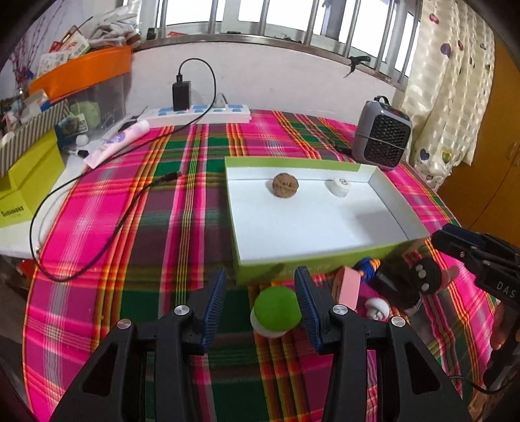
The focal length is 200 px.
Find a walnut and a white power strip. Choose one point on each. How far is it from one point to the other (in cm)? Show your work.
Walnut: pixel (286, 185), depth: about 22.8 cm
White power strip: pixel (233, 113), depth: about 38.0 cm
Offset in the image plane: about 20.6 cm
Depth offset = 38.0 - 22.8 = 15.2 cm
Distance = sqrt(offset in the image plane^2 + depth offset^2) = sqrt(20.6^2 + 15.2^2) = 25.6 cm
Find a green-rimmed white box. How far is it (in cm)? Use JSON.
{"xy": [317, 229], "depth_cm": 21.5}
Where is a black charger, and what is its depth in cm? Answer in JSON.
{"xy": [181, 90], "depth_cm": 33.2}
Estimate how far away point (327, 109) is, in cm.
56.5
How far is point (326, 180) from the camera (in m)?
0.282
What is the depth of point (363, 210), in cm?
24.9
